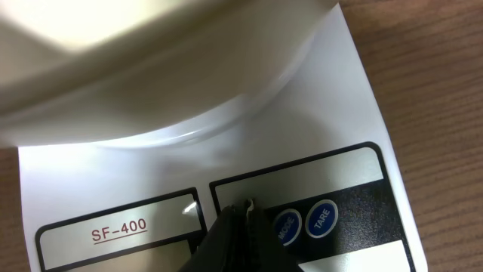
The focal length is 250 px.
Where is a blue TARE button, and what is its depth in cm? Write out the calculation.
Position in the image: (322, 215)
Edge pixels: (312, 237), (330, 200)
Size in pixels = √((330 − 312)² + (237 − 200)²) = 41 px
Actual size ≈ 1.6 cm
Depth = focal length × actual size / size in pixels = 250 × 1.6 / 41 = 9.8 cm
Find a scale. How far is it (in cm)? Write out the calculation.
Position in the image: (123, 205)
Edge pixels: (26, 244), (388, 136)
Size in pixels = √((388 − 26)² + (244 − 136)²) = 378 px
Actual size ≈ 15.0 cm
Depth = focal length × actual size / size in pixels = 250 × 15.0 / 378 = 9.9 cm
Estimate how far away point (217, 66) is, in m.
0.095
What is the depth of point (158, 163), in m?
0.100
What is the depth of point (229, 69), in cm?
9.6
